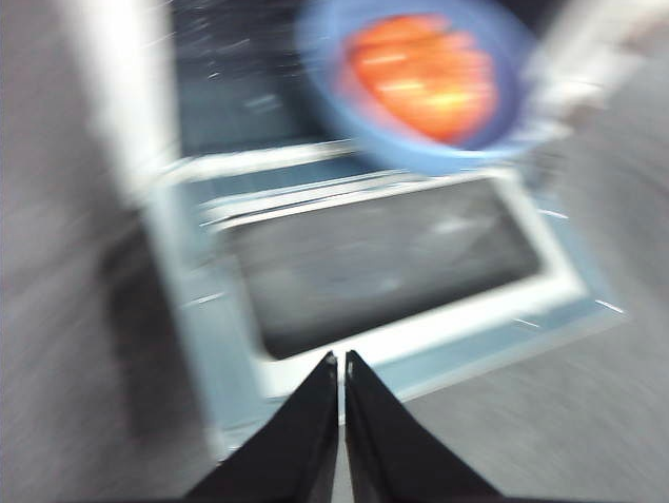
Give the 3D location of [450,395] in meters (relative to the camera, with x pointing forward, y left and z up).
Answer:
(0.322, -0.078, -0.098)

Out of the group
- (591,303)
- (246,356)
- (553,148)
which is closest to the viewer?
(246,356)

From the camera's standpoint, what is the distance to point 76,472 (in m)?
0.247

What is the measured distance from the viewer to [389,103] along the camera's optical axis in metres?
0.288

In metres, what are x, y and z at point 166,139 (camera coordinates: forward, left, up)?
(0.254, 0.088, 0.059)

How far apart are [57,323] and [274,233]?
0.143 metres

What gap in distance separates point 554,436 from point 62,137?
0.395 metres

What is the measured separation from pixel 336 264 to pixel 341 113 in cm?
11.0

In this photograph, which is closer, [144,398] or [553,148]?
[144,398]

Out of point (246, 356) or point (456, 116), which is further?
point (456, 116)

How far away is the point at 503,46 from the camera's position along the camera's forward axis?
0.322m

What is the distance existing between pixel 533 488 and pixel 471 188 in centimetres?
23.3

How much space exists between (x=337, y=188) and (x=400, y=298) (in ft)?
0.303

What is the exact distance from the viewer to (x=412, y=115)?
0.290m

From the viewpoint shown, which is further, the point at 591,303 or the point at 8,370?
the point at 591,303

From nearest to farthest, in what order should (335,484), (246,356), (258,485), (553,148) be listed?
1. (258,485)
2. (246,356)
3. (335,484)
4. (553,148)

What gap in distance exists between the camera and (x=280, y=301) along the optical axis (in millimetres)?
320

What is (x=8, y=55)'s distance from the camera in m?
0.348

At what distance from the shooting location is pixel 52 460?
24.7 cm

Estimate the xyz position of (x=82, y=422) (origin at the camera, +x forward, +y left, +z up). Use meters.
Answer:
(0.258, 0.134, -0.091)

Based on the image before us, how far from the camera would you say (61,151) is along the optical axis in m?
0.326

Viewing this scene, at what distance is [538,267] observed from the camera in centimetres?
39.4

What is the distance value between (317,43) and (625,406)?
339 mm
